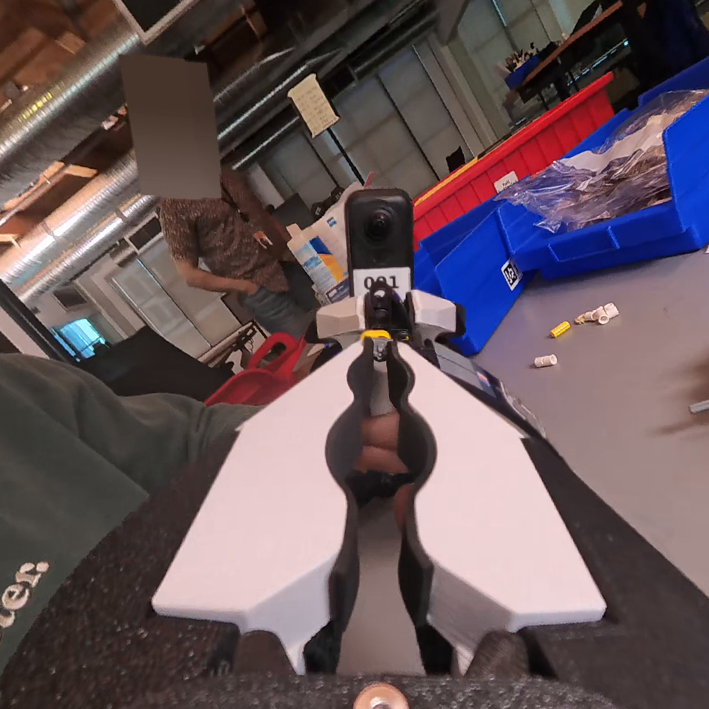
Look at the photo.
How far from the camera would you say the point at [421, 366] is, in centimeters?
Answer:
Roughly 11.6 cm.
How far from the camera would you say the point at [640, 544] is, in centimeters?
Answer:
Roughly 6.8 cm.
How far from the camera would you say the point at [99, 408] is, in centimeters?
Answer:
Roughly 39.6 cm.
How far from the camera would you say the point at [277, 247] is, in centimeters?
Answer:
Roughly 262.0 cm.
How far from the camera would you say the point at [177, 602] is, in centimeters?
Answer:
Roughly 6.4 cm.
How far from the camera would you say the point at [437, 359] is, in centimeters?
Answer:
Roughly 16.0 cm.
